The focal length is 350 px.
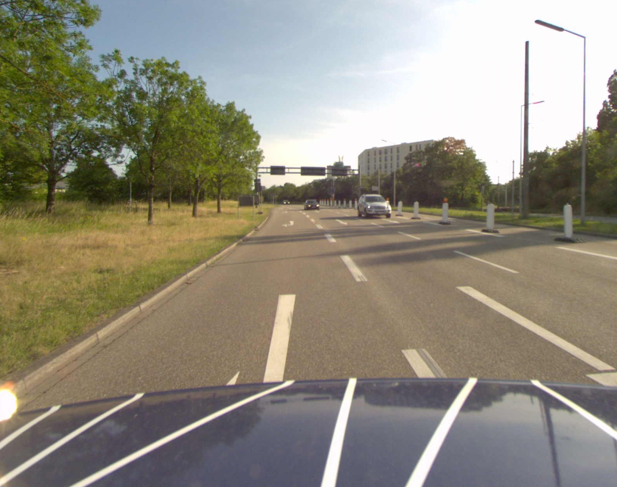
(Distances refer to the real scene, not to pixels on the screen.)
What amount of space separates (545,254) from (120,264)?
11372 mm

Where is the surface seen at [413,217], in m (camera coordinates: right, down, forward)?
(8.79, -2.16, 28.19)

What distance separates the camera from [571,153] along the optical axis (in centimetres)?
4264

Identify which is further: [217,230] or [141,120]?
[141,120]

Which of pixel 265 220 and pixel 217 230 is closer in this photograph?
pixel 217 230

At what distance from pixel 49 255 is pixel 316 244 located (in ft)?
25.1

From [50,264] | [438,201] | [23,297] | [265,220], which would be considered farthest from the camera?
[438,201]

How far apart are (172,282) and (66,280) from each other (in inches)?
95.4

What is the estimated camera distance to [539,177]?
169 ft

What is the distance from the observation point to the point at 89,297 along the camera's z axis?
646 centimetres

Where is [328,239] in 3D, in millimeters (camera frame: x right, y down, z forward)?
(903, -206, 14382)

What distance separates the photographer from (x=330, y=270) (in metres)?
8.31

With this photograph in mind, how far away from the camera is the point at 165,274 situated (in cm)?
797

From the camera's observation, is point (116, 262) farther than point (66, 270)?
Yes

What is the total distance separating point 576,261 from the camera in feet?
27.0

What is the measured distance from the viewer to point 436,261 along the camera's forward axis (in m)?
9.20

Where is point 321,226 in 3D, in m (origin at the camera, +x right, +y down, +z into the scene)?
(0.90, -1.03, 20.56)

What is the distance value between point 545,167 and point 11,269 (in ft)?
204

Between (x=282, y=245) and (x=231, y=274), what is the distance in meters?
4.68

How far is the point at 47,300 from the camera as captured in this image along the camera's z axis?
259 inches

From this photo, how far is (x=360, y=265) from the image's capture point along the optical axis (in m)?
8.84

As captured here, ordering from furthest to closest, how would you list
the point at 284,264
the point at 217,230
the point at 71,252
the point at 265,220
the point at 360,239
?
the point at 265,220
the point at 217,230
the point at 360,239
the point at 71,252
the point at 284,264

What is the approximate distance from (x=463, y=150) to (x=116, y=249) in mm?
62852
